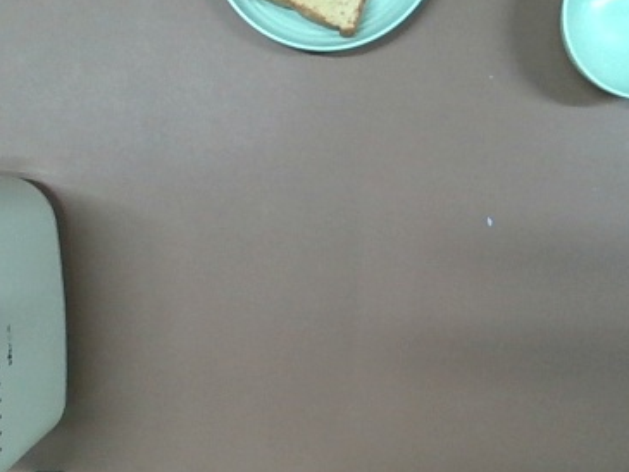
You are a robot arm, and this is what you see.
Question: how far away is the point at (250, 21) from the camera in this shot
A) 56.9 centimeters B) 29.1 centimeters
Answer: A) 56.9 centimeters

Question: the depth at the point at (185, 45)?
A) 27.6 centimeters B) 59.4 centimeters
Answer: B) 59.4 centimeters

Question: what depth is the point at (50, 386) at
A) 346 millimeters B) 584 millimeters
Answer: B) 584 millimeters

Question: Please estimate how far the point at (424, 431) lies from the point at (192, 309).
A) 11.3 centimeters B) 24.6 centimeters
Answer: B) 24.6 centimeters

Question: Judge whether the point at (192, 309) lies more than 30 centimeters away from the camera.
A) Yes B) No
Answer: A) Yes

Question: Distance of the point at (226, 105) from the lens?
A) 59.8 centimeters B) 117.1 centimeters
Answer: A) 59.8 centimeters

